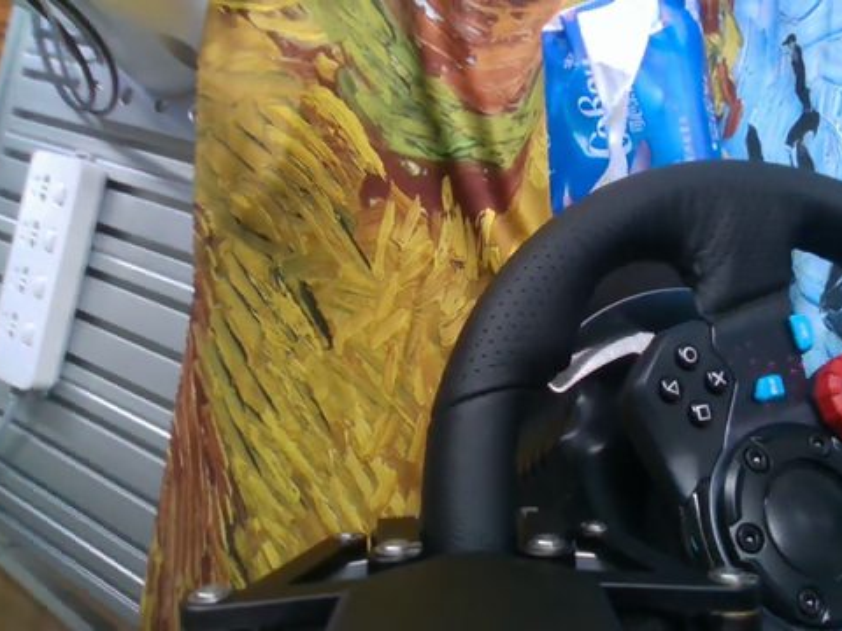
* **longest extent of the white power strip:** 0.197m
* **the white power strip width, estimated:** 0.065m
